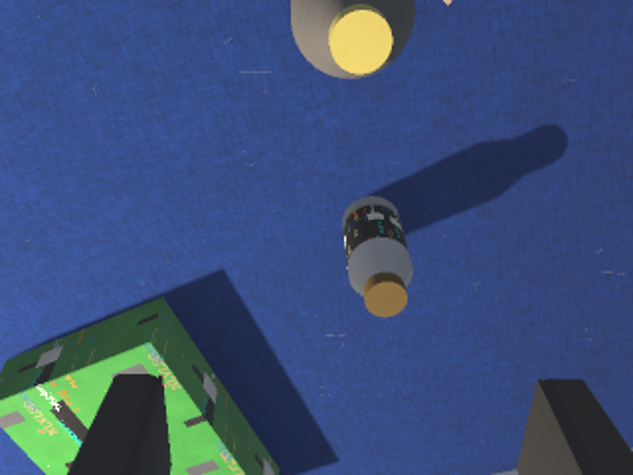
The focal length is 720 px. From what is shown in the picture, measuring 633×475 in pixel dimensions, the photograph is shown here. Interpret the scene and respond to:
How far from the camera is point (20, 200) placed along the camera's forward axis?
23.05 inches

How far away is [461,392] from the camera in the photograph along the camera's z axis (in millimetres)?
701

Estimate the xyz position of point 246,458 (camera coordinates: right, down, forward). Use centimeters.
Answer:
(-6.7, 21.1, 67.0)

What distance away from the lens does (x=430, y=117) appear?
1.851 ft

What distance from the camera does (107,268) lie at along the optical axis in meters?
0.62

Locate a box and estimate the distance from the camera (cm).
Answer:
(200, 416), 61.8 cm

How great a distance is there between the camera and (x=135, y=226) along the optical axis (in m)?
0.60

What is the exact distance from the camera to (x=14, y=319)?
642 millimetres

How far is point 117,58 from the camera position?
53.3cm

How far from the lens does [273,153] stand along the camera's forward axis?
57.3 centimetres
